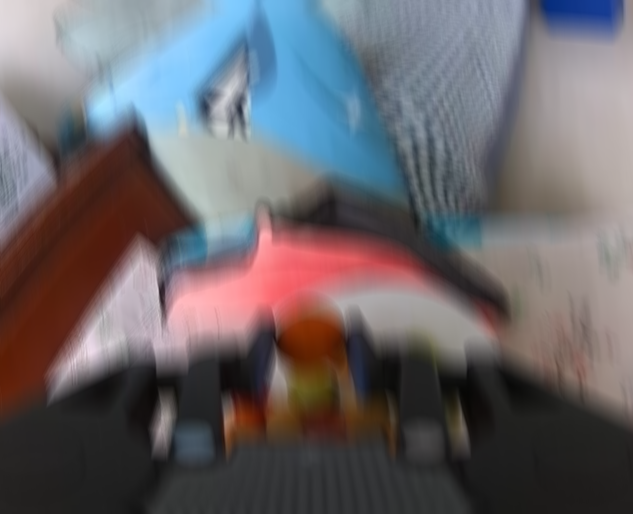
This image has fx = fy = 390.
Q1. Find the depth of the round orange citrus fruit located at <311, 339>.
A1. The depth is 130 millimeters.

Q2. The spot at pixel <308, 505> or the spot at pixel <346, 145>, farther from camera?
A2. The spot at pixel <346, 145> is further.

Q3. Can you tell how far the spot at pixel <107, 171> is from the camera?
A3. The spot at pixel <107, 171> sits about 431 millimeters away.

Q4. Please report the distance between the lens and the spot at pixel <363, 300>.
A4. Estimated at 287 millimeters.

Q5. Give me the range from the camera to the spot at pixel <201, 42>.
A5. About 298 millimeters.

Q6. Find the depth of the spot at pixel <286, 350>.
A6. The camera is 132 millimeters from the spot at pixel <286, 350>.

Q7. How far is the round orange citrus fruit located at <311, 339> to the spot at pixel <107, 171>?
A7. 419 millimeters or so.

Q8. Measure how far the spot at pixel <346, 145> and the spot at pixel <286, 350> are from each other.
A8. 232 millimeters

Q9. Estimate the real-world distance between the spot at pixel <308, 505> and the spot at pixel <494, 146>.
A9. About 726 millimeters.

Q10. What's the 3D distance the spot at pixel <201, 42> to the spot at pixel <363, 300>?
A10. About 261 millimeters.

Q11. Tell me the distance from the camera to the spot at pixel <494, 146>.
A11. About 648 millimeters from the camera.

